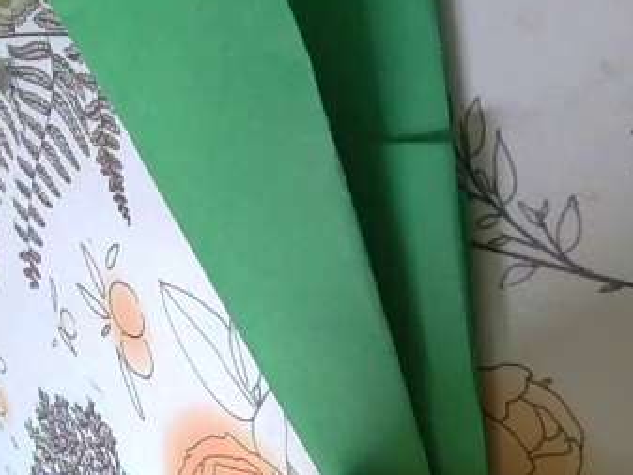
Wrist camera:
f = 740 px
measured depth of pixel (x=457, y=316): 7.3 cm
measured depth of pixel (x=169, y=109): 8.4 cm
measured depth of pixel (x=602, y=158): 6.1 cm
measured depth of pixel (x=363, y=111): 7.3 cm
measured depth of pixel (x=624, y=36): 5.7 cm
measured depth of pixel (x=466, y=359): 7.4 cm
